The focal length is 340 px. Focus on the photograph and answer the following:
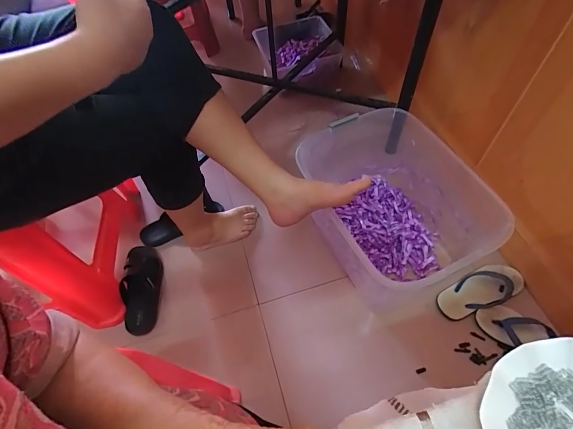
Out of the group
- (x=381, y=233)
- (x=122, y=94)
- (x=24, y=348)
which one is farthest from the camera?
(x=381, y=233)

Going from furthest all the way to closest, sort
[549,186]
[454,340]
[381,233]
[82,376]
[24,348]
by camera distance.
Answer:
[381,233] → [454,340] → [549,186] → [82,376] → [24,348]

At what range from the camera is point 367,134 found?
44.39 inches

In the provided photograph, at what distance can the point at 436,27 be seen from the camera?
0.801m

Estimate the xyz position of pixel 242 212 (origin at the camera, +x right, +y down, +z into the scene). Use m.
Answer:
(-0.129, -0.005, 1.001)

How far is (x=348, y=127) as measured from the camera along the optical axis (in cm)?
111.7

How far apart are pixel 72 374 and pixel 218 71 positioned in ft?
3.204

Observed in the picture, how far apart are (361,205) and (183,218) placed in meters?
0.502

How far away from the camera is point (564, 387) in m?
0.329

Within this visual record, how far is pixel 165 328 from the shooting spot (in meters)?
0.879

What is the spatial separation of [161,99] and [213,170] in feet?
1.843

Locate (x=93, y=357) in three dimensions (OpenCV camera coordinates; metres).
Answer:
(-0.185, 0.137, 0.325)

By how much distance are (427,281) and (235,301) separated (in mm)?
489

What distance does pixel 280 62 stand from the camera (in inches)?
51.35

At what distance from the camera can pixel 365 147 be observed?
1.162m

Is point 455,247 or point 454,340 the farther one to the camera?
point 455,247

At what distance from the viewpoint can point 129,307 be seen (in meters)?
0.873

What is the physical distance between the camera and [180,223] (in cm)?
94.0

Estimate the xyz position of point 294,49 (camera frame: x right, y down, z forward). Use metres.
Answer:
(0.029, -0.619, 1.266)

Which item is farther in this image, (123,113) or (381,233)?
(381,233)

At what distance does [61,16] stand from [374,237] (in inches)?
31.69

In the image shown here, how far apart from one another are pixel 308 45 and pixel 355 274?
0.897 m

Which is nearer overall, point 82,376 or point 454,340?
point 82,376
